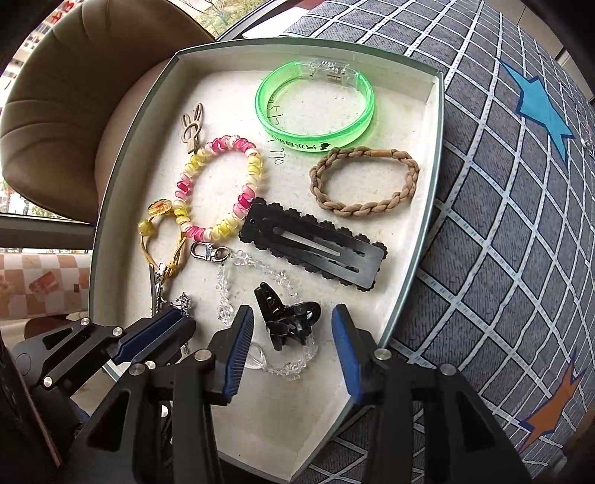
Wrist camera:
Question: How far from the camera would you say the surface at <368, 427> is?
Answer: The surface at <368, 427> sits about 12.4 cm away.

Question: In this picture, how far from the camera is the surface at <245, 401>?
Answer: About 14.0 cm.

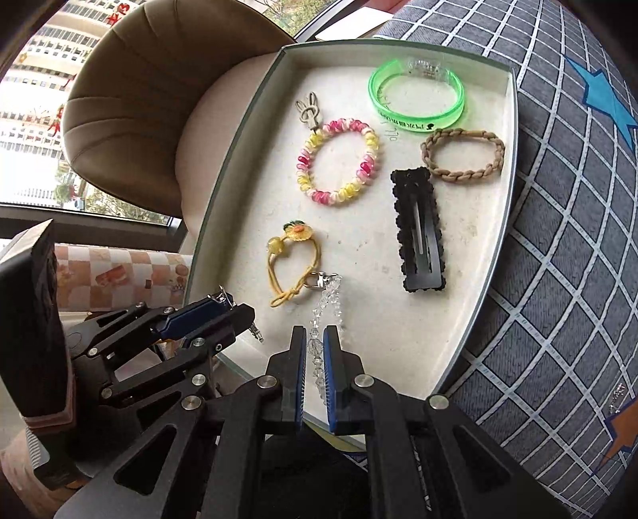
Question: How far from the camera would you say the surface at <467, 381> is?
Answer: The surface at <467, 381> sits about 13.3 cm away.

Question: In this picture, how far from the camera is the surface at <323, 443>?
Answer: About 18.8 cm.

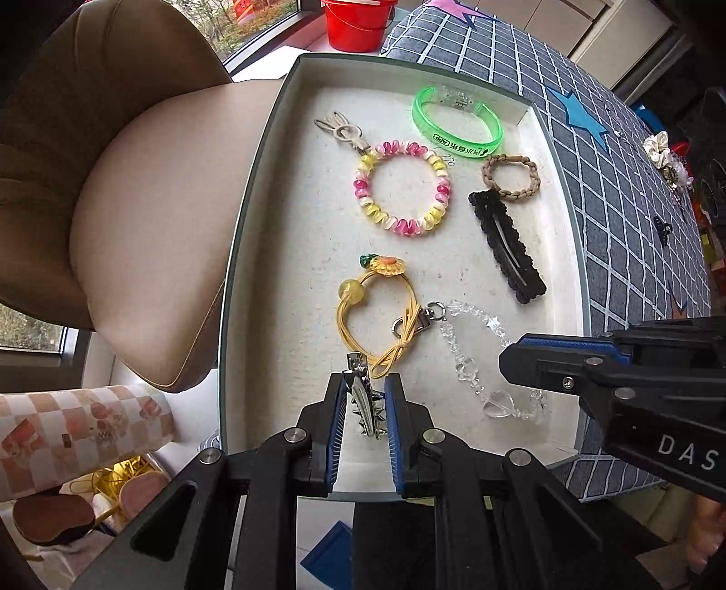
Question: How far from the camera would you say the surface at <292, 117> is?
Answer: The surface at <292, 117> sits about 16.7 cm away.

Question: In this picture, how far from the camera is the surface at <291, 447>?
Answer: About 7.4 cm.

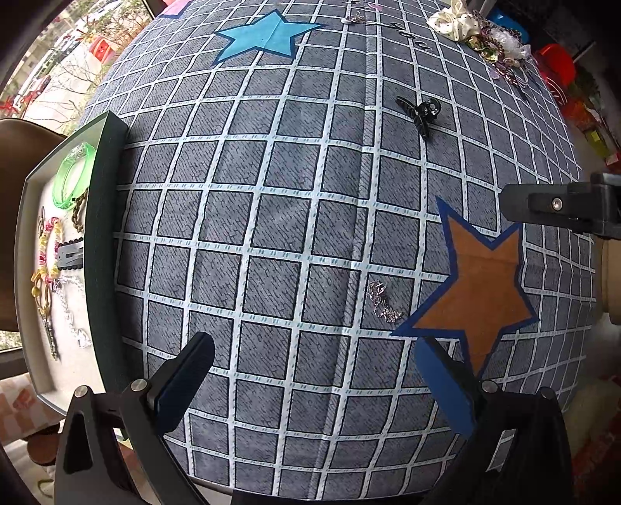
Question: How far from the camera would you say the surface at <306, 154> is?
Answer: The surface at <306, 154> sits about 15.8 cm away.

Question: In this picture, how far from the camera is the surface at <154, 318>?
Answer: About 15.0 cm.

